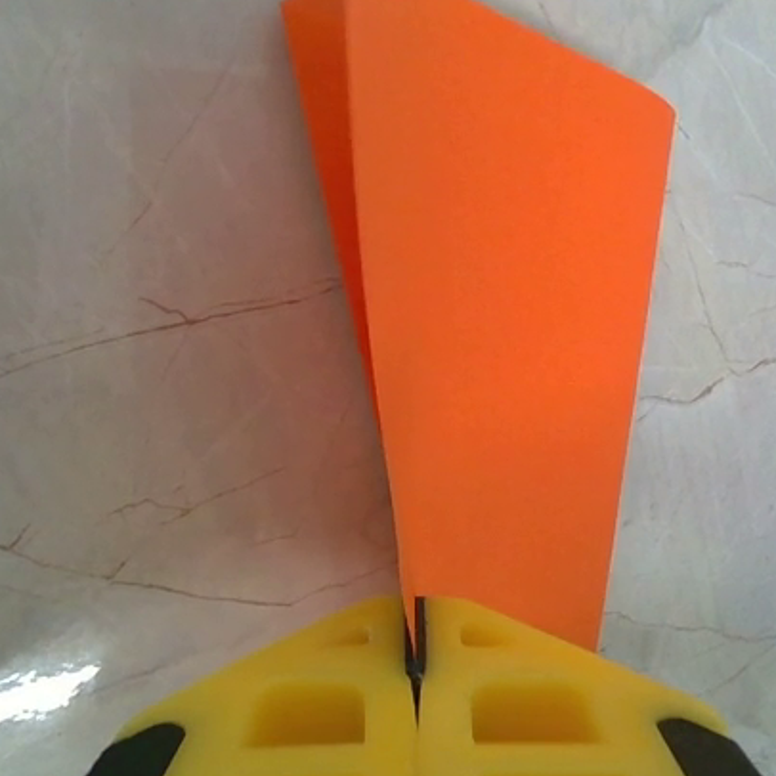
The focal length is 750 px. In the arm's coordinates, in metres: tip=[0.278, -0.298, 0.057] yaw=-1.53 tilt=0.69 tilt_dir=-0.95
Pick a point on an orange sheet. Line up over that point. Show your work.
Orange sheet: pixel (495, 163)
Going straight down, the gripper lands at: (281, 549)
Gap right in the image ≈ 0.039 m
Gap up in the image ≈ 0.064 m
Image right, in the arm's axes = (cos(yaw), sin(yaw)) = (cos(-1.53), sin(-1.53)) = (0.041, -0.999)
Image up, in the arm's axes = (-sin(yaw), cos(yaw)) = (0.999, 0.041)
Move = gap right * image right + gap up * image up = 0.039 * (0.041, -0.999) + 0.064 * (0.999, 0.041) = (0.066, -0.036) m
Target = tip + move = (0.278, -0.298) + (0.066, -0.036) = (0.344, -0.334) m
Distance to move = sqrt(0.066^2 + (-0.036)^2) = 0.075 m
Lined up before moving (within 0.02 m)? 0.075 >= 0.02, so no
